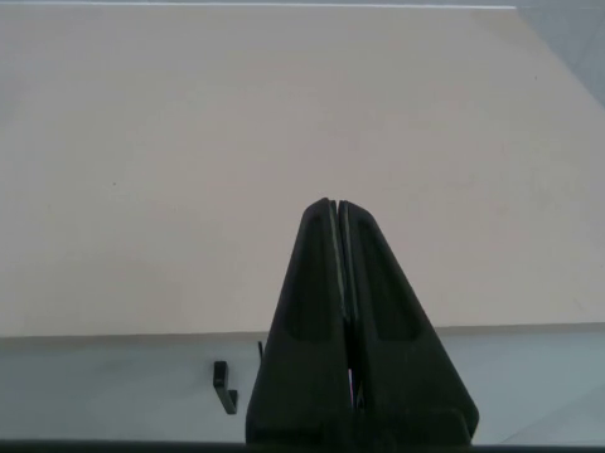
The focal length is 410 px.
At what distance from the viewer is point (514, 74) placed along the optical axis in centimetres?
53.4

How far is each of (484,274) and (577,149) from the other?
0.218 meters

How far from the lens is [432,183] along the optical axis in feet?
1.342

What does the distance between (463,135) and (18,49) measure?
61.1cm

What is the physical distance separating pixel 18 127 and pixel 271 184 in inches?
12.01

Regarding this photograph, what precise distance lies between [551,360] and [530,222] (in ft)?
0.423

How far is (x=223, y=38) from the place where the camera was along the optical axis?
22.99 inches

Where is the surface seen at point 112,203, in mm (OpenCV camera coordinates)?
(-181, -23, 391)

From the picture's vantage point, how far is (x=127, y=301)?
1.082 feet

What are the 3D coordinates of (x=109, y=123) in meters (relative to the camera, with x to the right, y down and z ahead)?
(-0.220, -0.117, 0.465)

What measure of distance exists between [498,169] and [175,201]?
327 mm

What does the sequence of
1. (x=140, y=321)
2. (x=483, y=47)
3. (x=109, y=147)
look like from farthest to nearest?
(x=483, y=47)
(x=109, y=147)
(x=140, y=321)

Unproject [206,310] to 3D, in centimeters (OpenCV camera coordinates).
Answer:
(-7.7, 6.6, 32.5)

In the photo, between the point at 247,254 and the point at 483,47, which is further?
the point at 483,47

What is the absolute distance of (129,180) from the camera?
40.9 cm

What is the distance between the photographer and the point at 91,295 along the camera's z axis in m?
0.333

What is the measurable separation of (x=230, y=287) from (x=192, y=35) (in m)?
0.422

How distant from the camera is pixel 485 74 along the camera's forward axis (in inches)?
21.00

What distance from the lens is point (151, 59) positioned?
0.550 metres

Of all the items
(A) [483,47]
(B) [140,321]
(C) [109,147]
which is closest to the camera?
(B) [140,321]

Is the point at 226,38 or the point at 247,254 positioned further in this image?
the point at 226,38

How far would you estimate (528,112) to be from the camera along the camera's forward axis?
482mm

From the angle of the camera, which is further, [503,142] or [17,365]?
[503,142]
